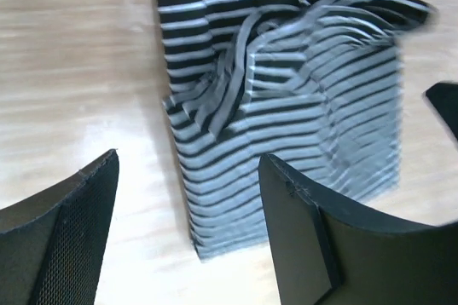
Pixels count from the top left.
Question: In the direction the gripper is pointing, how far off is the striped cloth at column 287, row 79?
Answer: The striped cloth at column 287, row 79 is 6.9 centimetres ahead.

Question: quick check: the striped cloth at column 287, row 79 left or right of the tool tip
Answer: My answer: right.

